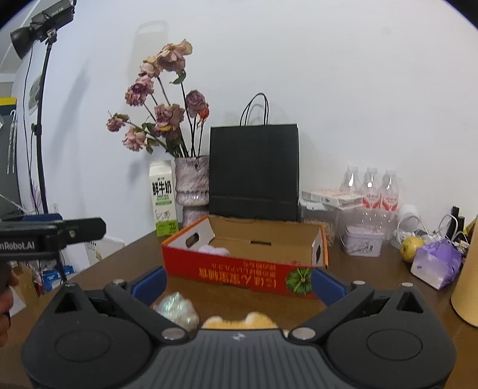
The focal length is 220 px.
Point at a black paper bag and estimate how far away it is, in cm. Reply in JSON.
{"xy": [254, 161], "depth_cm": 57.6}
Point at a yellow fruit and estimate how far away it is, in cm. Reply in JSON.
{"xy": [409, 247], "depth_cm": 42.9}
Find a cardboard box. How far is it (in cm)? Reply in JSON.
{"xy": [271, 254], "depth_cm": 55.0}
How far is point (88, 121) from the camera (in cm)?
89.1
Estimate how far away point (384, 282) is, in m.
0.389
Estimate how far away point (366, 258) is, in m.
0.497
